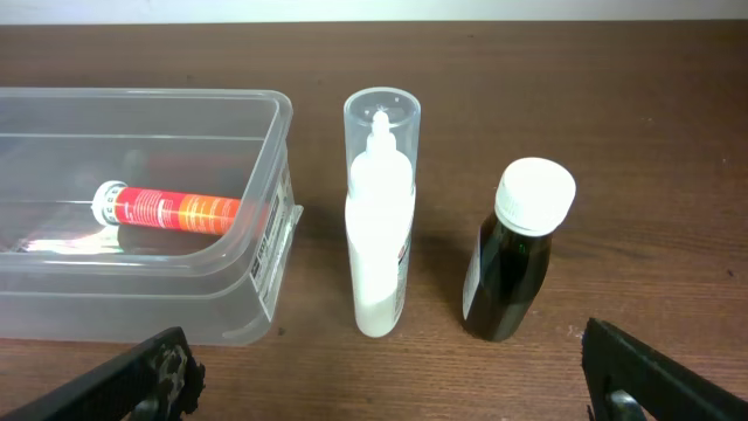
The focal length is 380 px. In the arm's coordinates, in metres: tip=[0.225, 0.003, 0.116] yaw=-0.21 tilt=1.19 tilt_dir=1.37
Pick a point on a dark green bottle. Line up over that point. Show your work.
Dark green bottle: at (535, 191)
Where the gripper would land: below the image
Gap right in the image ≈ 0.066 m
Gap up in the image ≈ 0.072 m
Image right, in the arm's axes = (cos(yaw), sin(yaw)) = (cos(-0.21), sin(-0.21)) = (0.978, -0.208)
Image up, in the arm's axes = (-sin(yaw), cos(yaw)) = (0.208, 0.978)
Move = gap right * image right + gap up * image up = 0.066 * (0.978, -0.208) + 0.072 * (0.208, 0.978) = (0.080, 0.057) m
Target = tip + move = (0.225, 0.003) + (0.080, 0.057) = (0.305, 0.060) m
Distance to move = sqrt(0.080^2 + 0.057^2) = 0.098 m
Lined up to begin with (within 0.02 m)? 0.098 >= 0.02, so no
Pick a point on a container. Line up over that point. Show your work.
Container: at (102, 282)
Where the gripper would land: below the image
Gap right in the image ≈ -0.121 m
Gap up in the image ≈ 0.050 m
Image right, in the arm's axes = (cos(yaw), sin(yaw)) = (cos(-0.21), sin(-0.21)) = (0.978, -0.208)
Image up, in the arm's axes = (-sin(yaw), cos(yaw)) = (0.208, 0.978)
Move = gap right * image right + gap up * image up = -0.121 * (0.978, -0.208) + 0.050 * (0.208, 0.978) = (-0.108, 0.074) m
Target = tip + move = (0.225, 0.003) + (-0.108, 0.074) = (0.117, 0.077) m
Distance to move = sqrt((-0.108)^2 + 0.074^2) = 0.131 m
Lined up to begin with (within 0.02 m)? 0.131 >= 0.02, so no
